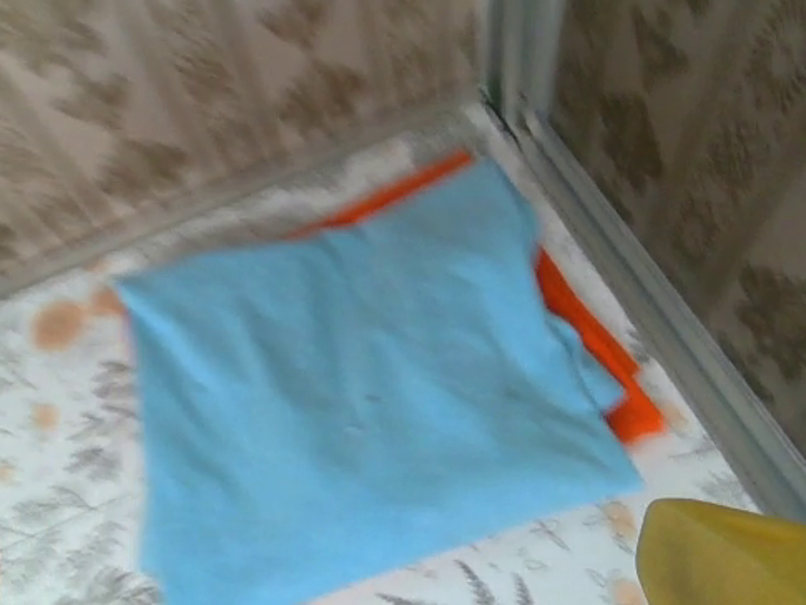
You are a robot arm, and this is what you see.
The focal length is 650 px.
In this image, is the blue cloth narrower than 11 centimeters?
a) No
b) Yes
a
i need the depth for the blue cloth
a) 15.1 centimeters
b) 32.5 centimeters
b
